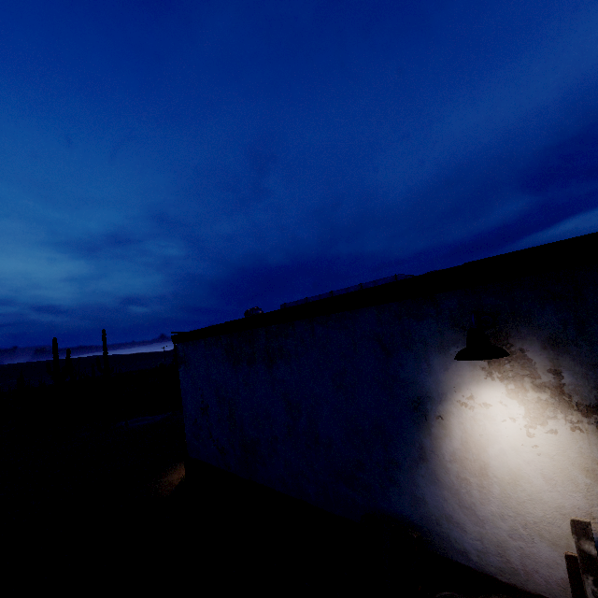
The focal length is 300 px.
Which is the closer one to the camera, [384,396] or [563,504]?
[563,504]

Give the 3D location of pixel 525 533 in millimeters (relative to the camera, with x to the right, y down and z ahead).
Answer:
(2333, 2410, 3078)

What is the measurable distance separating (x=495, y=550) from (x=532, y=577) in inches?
13.0

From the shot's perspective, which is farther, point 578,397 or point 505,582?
point 505,582

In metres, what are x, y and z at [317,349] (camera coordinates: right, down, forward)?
(0.30, 0.85, 4.99)

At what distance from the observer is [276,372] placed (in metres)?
5.73

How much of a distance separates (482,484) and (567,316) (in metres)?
2.04

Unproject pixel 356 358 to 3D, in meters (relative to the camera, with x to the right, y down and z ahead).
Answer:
(0.86, 0.88, 4.45)

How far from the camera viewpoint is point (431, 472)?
373cm

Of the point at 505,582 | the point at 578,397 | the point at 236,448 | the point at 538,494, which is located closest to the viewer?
the point at 578,397

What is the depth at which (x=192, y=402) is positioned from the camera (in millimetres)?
8172

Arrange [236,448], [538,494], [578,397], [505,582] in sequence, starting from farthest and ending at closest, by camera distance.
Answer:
[236,448], [505,582], [538,494], [578,397]

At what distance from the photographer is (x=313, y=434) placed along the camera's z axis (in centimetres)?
510

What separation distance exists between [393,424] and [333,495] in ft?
5.97

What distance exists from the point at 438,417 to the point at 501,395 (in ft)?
2.51

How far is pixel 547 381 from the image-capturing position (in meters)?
2.93

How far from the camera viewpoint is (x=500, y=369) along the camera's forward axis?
319 centimetres

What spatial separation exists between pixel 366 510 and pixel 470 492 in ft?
5.38

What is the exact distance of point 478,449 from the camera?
336 cm

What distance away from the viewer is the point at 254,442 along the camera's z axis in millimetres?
6270

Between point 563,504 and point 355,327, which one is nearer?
point 563,504

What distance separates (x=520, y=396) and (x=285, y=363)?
354 centimetres

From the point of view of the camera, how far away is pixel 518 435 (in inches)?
122
